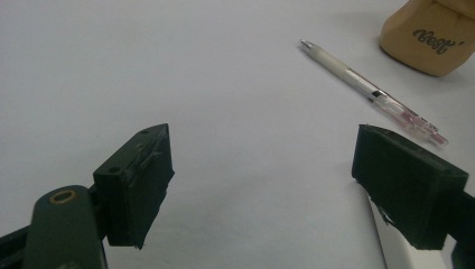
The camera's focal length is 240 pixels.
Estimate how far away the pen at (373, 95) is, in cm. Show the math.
Actual span ≈ 14.5 cm
Edge pixels: (303, 46), (445, 145)
Apparent span = √((445 − 303)² + (145 − 46)²) = 173 px
Distance = focal length × actual span / apparent span = 240 × 14.5 / 173 = 20.1 cm
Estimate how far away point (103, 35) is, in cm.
20.5
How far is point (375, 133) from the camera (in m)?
0.09
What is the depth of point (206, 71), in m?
0.20
